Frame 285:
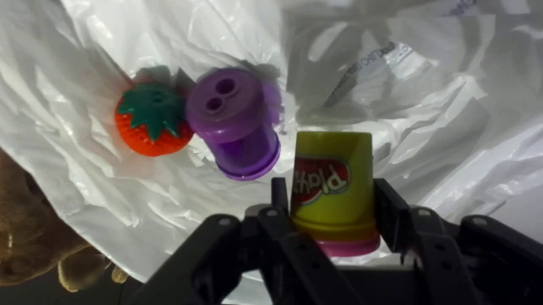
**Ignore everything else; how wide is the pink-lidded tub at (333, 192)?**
3.7 centimeters

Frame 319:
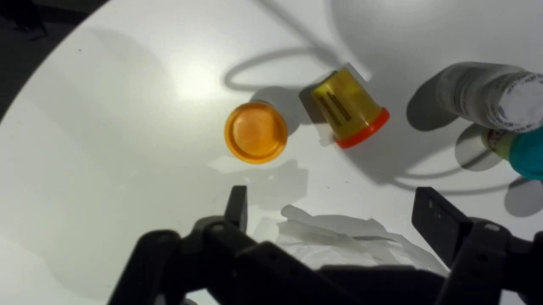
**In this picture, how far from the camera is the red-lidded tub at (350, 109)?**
25.2 centimeters

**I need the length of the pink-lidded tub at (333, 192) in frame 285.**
5.5 centimeters

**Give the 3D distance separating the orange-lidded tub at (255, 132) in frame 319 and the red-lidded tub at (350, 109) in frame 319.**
7.9 centimeters

